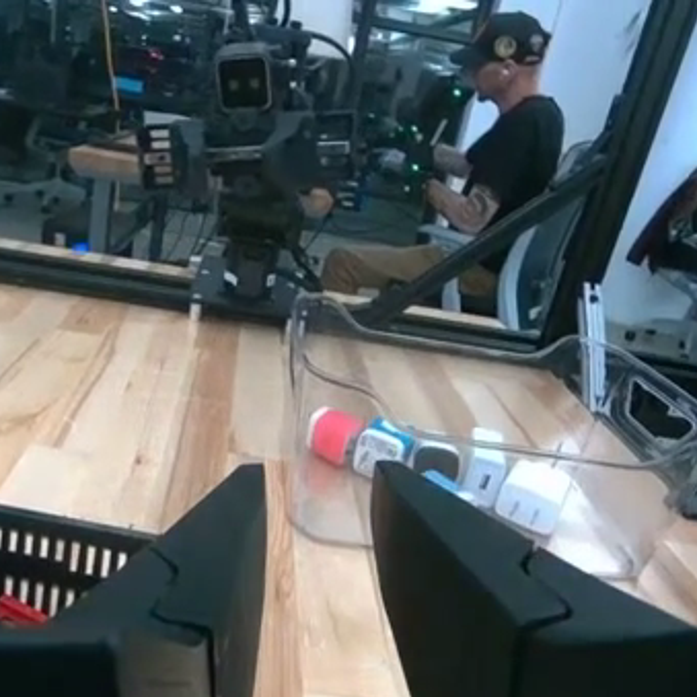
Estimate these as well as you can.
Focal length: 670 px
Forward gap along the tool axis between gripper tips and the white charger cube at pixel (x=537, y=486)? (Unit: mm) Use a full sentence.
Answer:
Projected onto the approach axis, the distance from the fingertips to the white charger cube at pixel (x=537, y=486) comes to 259 millimeters.
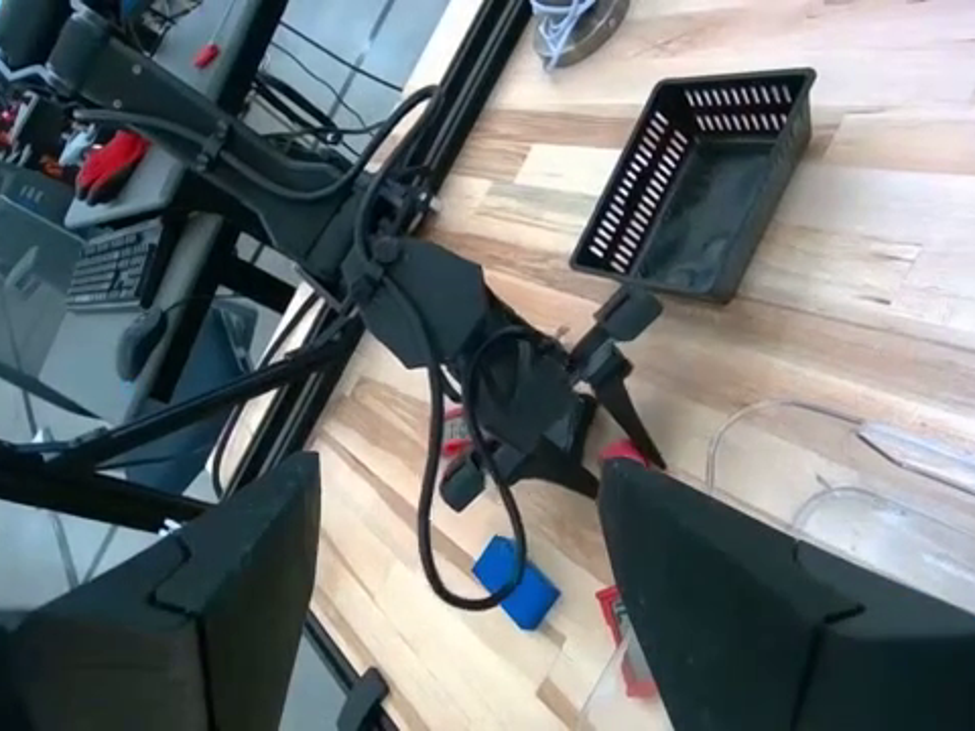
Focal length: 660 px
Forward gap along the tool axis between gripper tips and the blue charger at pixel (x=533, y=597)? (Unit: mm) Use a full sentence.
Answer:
Projected onto the approach axis, the distance from the fingertips to the blue charger at pixel (x=533, y=597) comes to 270 millimeters.
